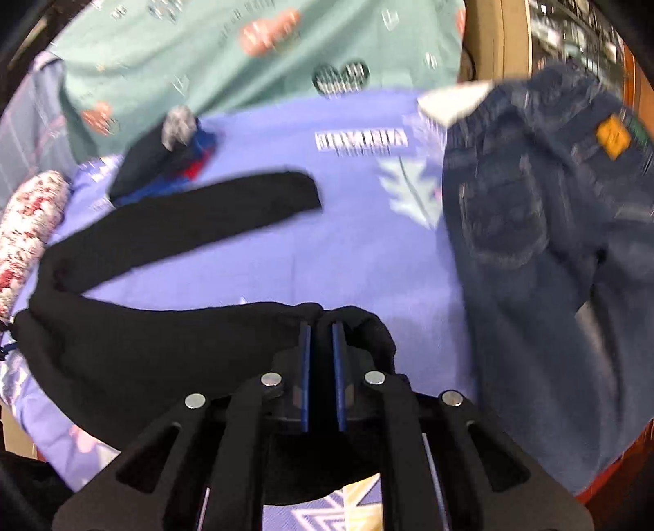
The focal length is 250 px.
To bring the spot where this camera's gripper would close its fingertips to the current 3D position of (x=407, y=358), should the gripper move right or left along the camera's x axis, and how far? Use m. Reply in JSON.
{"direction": "right", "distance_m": 0.065}

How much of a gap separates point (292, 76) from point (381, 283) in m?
0.564

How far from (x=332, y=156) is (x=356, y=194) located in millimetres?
110

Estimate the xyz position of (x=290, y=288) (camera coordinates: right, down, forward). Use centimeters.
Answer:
(-3.2, 2.1, 24.3)

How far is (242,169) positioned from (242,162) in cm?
2.3

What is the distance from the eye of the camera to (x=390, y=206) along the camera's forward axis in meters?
0.312

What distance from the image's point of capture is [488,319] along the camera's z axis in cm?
17.4

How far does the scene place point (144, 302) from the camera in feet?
0.835

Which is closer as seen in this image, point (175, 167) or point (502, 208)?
point (502, 208)

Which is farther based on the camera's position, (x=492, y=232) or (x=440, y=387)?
(x=492, y=232)

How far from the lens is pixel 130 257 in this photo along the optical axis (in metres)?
0.300

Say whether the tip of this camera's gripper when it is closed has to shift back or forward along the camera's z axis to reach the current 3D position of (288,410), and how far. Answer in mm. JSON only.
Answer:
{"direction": "back", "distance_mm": 62}

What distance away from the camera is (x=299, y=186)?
342 mm

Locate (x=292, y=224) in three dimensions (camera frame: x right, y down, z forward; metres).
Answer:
(-0.038, -0.053, 0.305)

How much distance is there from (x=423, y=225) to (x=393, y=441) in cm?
27.2

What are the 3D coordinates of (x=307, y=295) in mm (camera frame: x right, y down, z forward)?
(-15, 27, 235)

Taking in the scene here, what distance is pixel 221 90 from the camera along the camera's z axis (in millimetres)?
478

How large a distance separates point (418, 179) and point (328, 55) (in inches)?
16.68

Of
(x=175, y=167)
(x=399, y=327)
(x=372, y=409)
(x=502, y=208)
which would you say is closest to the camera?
(x=372, y=409)

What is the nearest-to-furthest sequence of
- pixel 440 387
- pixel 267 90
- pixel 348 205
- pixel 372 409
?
pixel 372 409 < pixel 440 387 < pixel 348 205 < pixel 267 90

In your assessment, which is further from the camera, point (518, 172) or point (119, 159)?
point (119, 159)

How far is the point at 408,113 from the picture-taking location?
45.2 centimetres

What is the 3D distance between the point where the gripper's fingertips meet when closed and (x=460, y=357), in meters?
0.122

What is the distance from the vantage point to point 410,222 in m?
0.289

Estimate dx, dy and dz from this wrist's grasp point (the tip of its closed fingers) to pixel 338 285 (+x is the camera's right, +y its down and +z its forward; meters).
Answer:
(0.013, -0.019, 0.109)

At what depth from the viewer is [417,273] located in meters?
0.236

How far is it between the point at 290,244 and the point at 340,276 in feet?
0.246
